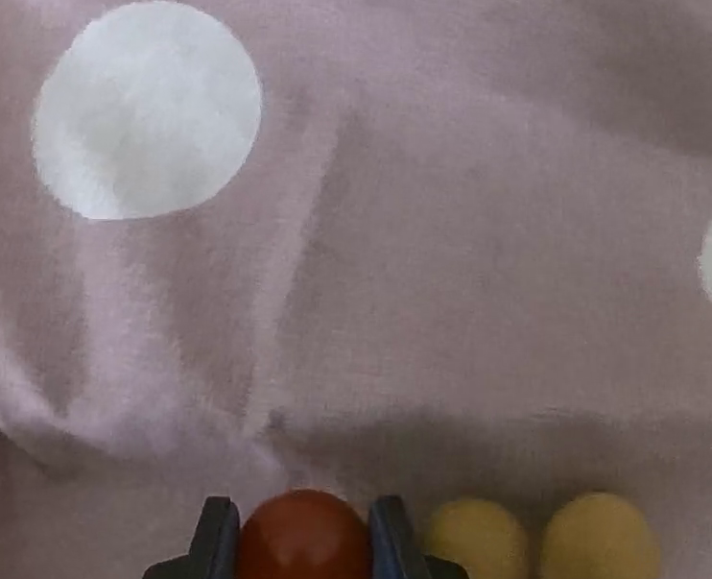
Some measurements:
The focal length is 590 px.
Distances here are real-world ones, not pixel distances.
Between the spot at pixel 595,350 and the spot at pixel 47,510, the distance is 15.7cm.
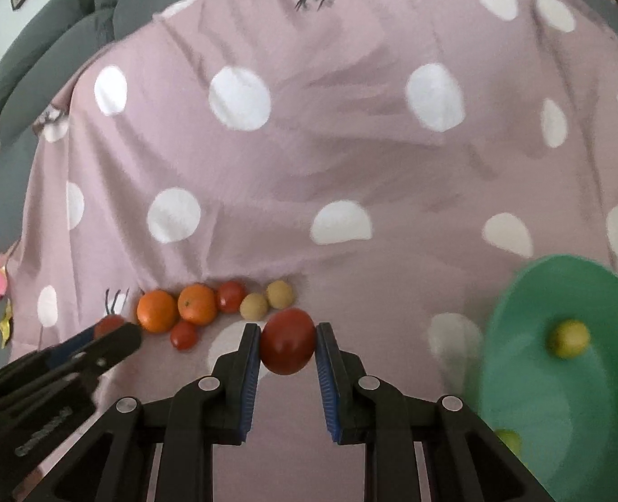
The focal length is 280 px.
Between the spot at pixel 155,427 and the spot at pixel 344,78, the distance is 28.7cm.
